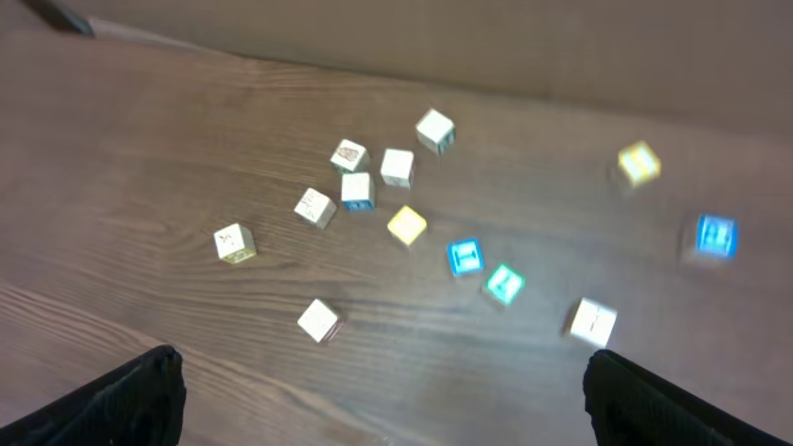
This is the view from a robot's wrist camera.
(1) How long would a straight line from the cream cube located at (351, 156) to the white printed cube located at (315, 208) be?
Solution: 69 mm
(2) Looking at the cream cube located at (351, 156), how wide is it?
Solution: 36 mm
